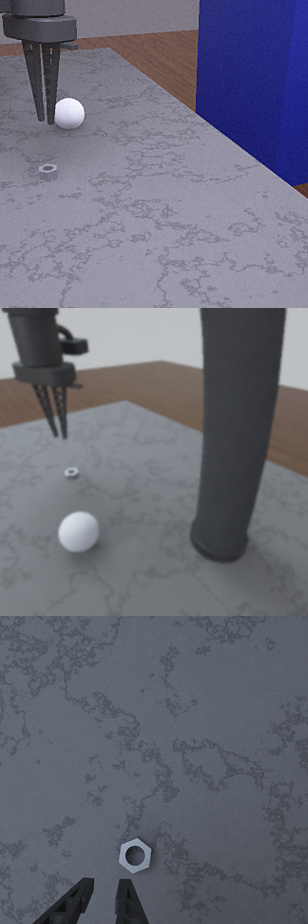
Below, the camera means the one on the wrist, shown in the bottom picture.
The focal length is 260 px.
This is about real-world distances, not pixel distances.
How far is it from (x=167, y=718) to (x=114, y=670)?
0.067 metres

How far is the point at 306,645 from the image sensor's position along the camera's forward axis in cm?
25.5

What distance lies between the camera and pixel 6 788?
9.20 inches

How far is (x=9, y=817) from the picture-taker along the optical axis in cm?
23.2

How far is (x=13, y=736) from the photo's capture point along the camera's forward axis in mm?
237

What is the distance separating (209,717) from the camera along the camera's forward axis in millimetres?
246

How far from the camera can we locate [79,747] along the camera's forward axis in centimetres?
23.9

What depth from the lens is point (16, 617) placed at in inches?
9.63

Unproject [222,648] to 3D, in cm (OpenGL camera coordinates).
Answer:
(6.3, 11.3, -25.1)

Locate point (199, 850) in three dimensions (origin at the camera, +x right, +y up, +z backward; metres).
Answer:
(0.040, -0.072, -0.238)

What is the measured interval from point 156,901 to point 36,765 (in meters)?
0.162

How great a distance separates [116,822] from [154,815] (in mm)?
35

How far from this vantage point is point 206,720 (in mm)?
246

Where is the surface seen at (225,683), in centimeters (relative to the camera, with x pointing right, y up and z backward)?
(6.6, 8.0, -24.9)

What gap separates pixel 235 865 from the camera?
0.781ft
